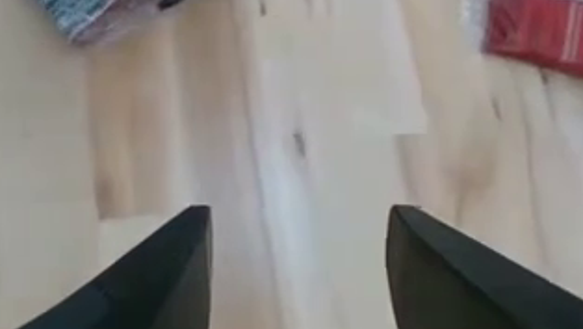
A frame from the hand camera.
the spot at <390, 110> depth (millimetres): 324
range to the spot at <127, 261> (millimetres): 81
the spot at <366, 114> depth (millimetres): 320
the spot at <127, 261> to the spot at <580, 235> dist (millimetres): 313
the spot at <234, 294> distance from the spot at <390, 110> (millimetres): 127
the spot at <279, 110> distance from lens (millimetres): 307
the spot at <234, 294> z-depth (millimetres): 278
camera-to-spot at <249, 138> distance (millimetres): 299
